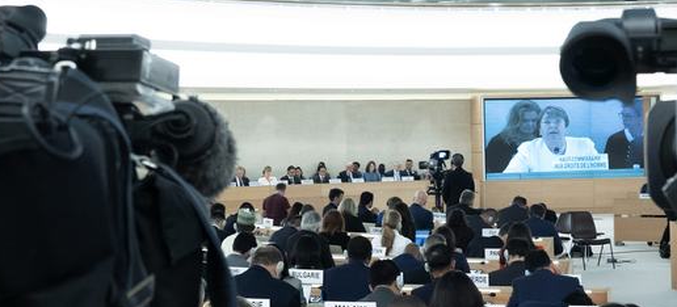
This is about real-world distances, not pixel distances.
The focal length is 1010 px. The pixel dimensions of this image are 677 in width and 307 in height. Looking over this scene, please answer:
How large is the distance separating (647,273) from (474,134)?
767 cm

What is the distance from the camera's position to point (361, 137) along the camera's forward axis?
73.1ft

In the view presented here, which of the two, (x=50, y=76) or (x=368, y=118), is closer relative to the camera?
(x=50, y=76)

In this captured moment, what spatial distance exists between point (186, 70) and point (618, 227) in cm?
820

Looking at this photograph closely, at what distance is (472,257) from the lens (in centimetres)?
1099

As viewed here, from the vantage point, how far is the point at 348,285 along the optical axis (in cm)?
788

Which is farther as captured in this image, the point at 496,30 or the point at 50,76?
the point at 496,30

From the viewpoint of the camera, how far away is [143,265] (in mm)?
1097

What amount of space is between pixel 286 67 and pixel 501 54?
4.19 metres

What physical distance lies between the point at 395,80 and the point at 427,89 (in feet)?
2.44

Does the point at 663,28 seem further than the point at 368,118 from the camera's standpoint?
No

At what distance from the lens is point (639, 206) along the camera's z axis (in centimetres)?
1691

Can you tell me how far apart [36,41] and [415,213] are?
40.7ft

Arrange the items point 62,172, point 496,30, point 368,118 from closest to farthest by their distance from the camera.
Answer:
point 62,172, point 496,30, point 368,118

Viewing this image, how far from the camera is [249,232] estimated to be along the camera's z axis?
34.0ft

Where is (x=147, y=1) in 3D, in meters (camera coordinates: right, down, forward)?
(-2.98, -2.37, 15.91)

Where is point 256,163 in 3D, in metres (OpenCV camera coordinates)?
(-1.75, 0.21, 21.65)

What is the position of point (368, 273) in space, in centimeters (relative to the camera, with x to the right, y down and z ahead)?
(23, 94, 790)

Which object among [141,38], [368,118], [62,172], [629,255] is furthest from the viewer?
[368,118]

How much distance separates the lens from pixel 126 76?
119cm

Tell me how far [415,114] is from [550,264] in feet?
46.4

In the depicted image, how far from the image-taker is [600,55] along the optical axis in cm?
136

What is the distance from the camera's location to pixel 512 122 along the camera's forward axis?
20.2 metres
